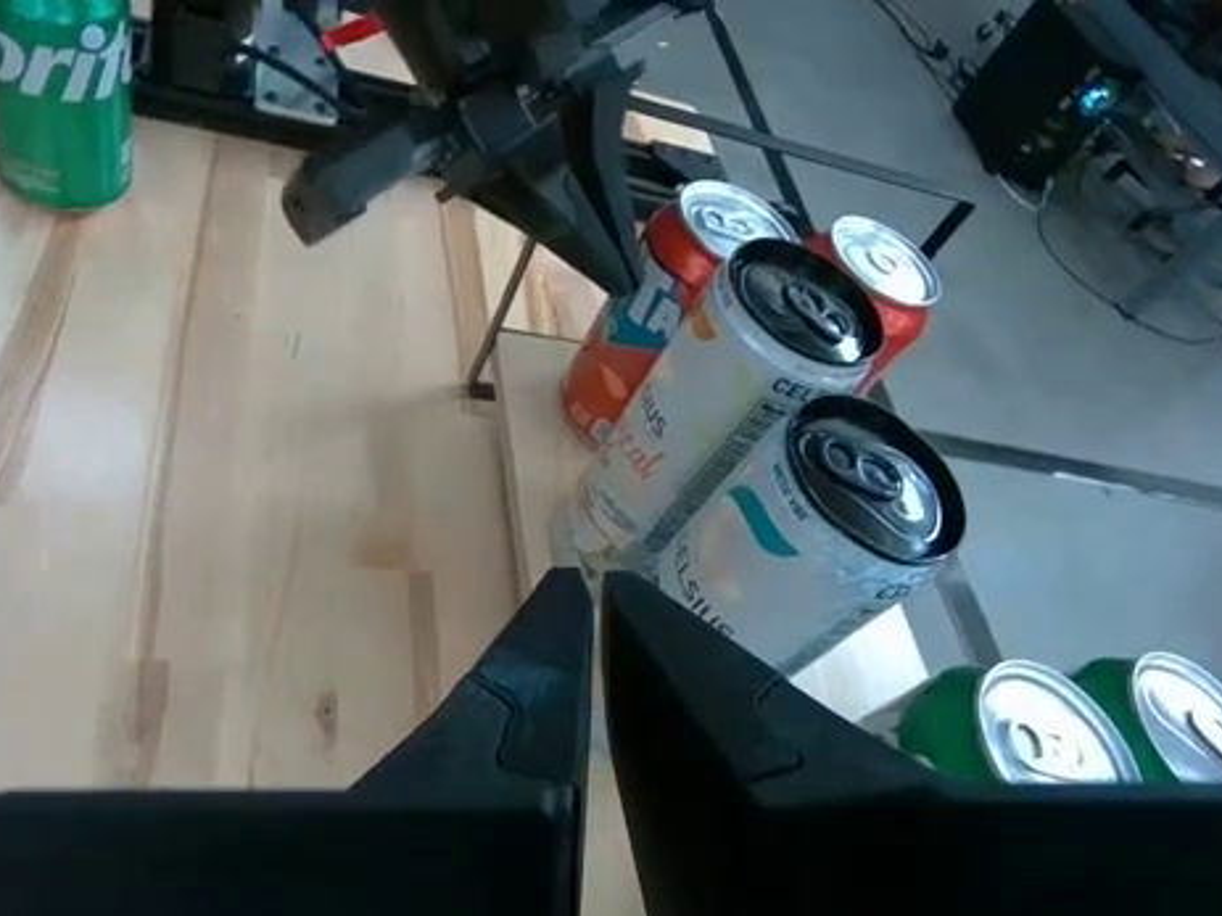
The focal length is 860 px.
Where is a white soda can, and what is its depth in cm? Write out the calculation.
Pixel: (827, 529)
Edges: (739, 466), (892, 603)
Size in pixels = sqrt((892 - 739)**2 + (603 - 466)**2) = 205 px
True size ~ 5.2 cm
Depth = focal length * true size / size in pixels = 860 * 5.2 / 205 = 21.8 cm
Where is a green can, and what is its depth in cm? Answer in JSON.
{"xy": [51, 43], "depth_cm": 37.0}
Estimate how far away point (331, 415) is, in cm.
43.0
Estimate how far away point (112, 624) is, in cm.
33.3
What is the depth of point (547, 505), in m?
0.38
